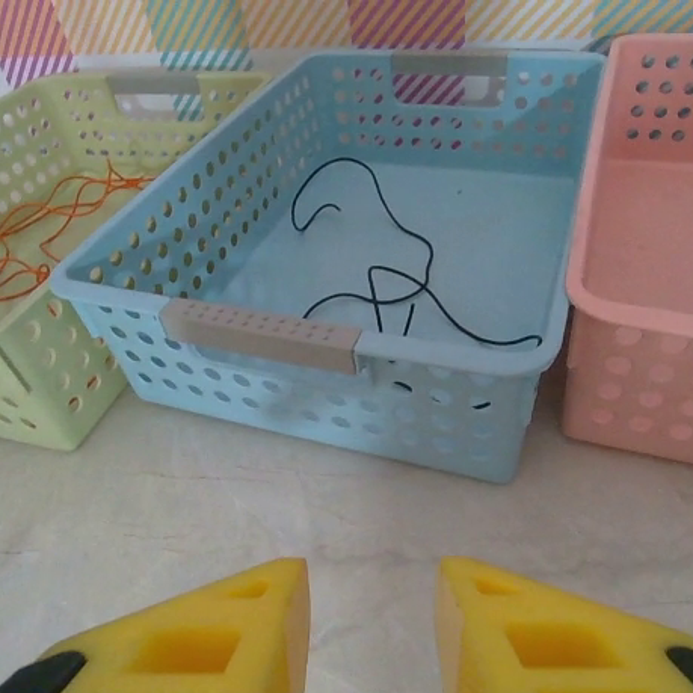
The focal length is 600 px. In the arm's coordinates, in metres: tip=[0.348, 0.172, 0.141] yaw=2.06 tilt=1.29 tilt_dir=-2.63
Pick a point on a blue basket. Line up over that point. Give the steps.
Blue basket: pixel (195, 283)
Spot straight below the gripper: below the image
Error right in the image ≈ -0.107 m
Error up in the image ≈ 0.238 m
Image right, in the arm's axes = (cos(yaw), sin(yaw)) = (cos(2.06), sin(2.06)) = (-0.470, 0.883)
Image up, in the arm's axes = (-sin(yaw), cos(yaw)) = (-0.883, -0.470)
Move = error right * image right + error up * image up = -0.107 * (-0.470, 0.883) + 0.238 * (-0.883, -0.470) = (-0.160, -0.206) m
Target = tip + move = (0.348, 0.172) + (-0.160, -0.206) = (0.188, -0.034) m
Distance to move = sqrt((-0.160)^2 + (-0.206)^2) = 0.261 m
Already lined up (within 0.02 m)? 0.261 >= 0.02, so no
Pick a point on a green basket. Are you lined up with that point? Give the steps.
Green basket: pixel (27, 378)
Spot straight below the gripper: below the image
Error right in the image ≈ -0.151 m
Error up in the image ≈ 0.137 m
Image right, in the arm's axes = (cos(yaw), sin(yaw)) = (cos(2.06), sin(2.06)) = (-0.470, 0.883)
Image up, in the arm's axes = (-sin(yaw), cos(yaw)) = (-0.883, -0.470)
Move = error right * image right + error up * image up = -0.151 * (-0.470, 0.883) + 0.137 * (-0.883, -0.470) = (-0.050, -0.198) m
Target = tip + move = (0.348, 0.172) + (-0.050, -0.198) = (0.298, -0.026) m
Distance to move = sqrt((-0.050)^2 + (-0.198)^2) = 0.204 m
Lined up (within 0.02 m)? 0.204 >= 0.02, so no
